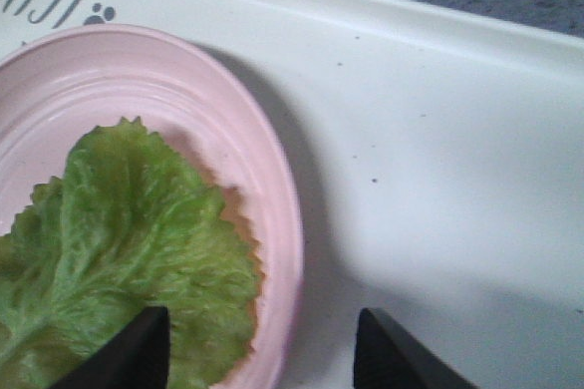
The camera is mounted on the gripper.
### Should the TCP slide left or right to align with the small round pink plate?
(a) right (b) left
b

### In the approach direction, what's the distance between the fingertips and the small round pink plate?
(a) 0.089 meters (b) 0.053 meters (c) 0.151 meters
c

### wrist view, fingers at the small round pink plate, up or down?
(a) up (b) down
a

